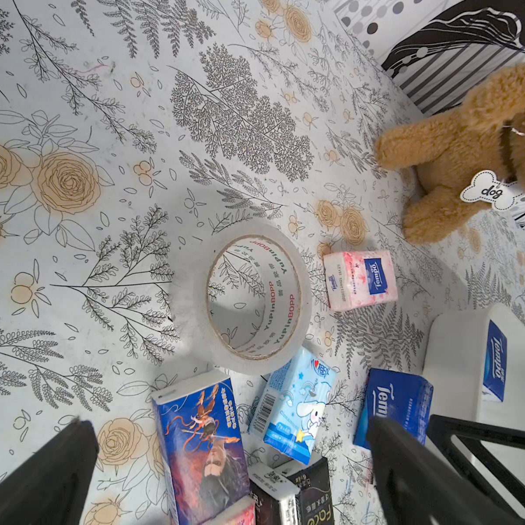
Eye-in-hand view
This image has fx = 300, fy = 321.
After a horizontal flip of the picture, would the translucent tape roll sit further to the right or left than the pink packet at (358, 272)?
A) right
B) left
A
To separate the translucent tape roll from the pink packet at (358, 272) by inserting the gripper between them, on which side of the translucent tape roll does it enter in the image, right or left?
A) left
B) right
B
